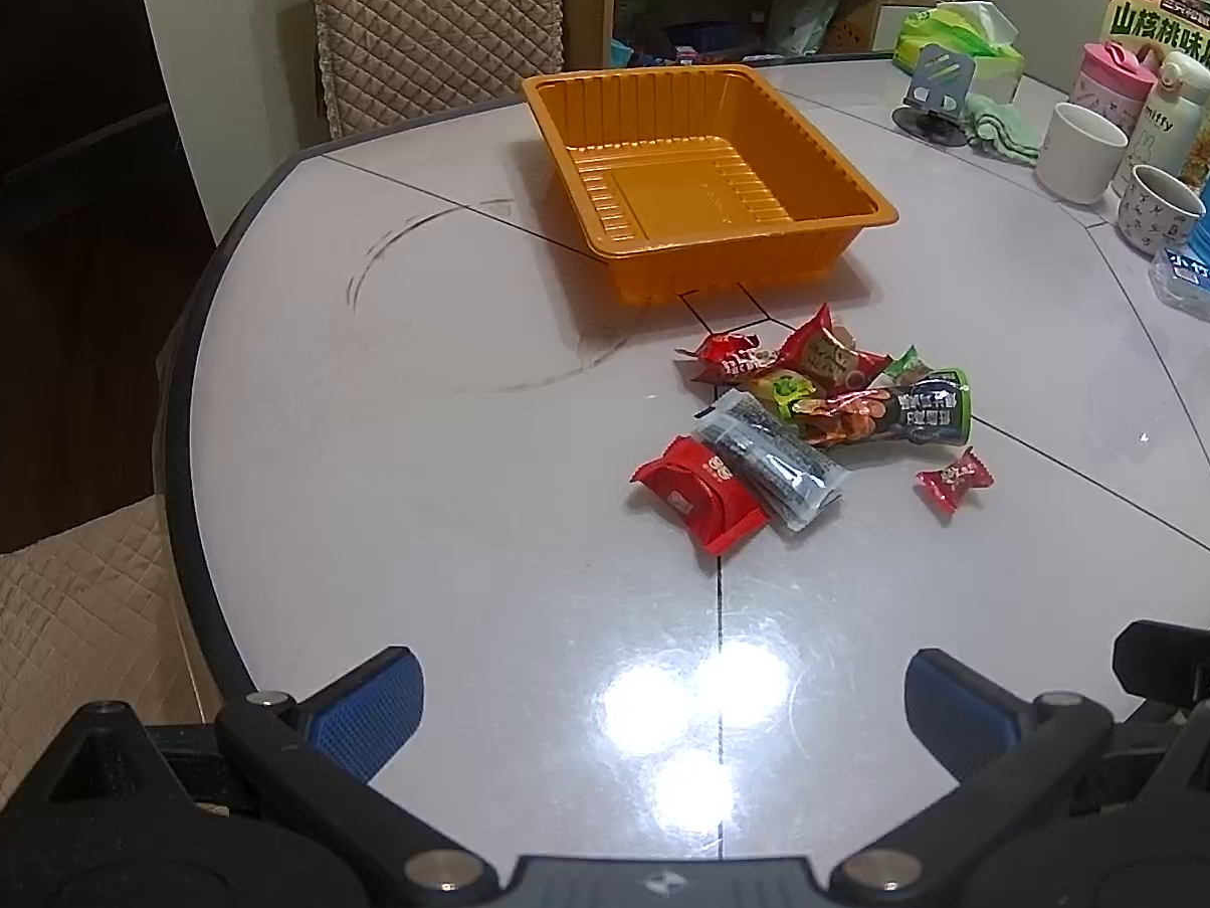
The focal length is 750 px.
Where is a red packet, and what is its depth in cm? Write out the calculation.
Position in the image: (691, 478)
Opposite edges: (662, 456), (747, 537)
Size in pixels = sqrt((747 - 662)^2 + (537 - 456)^2) = 117 px
True size ≈ 6.0 cm
Depth = focal length * true size / size in pixels = 750 * 6.0 / 117 = 38.5 cm
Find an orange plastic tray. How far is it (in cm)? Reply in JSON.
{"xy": [691, 174], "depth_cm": 60.4}
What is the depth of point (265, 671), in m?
0.325
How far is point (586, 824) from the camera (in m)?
0.301
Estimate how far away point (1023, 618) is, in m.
0.375
